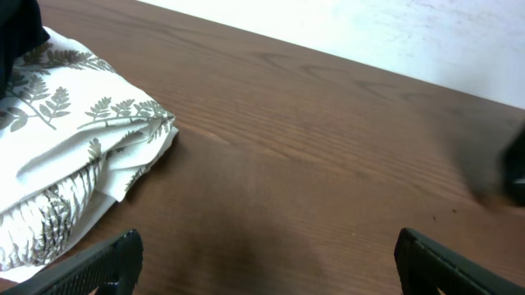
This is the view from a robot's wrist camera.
the black garment at pixel [25, 35] side relative to gripper (left/right): left
gripper advance to level with the black garment at pixel [25, 35]: 10.1 centimeters
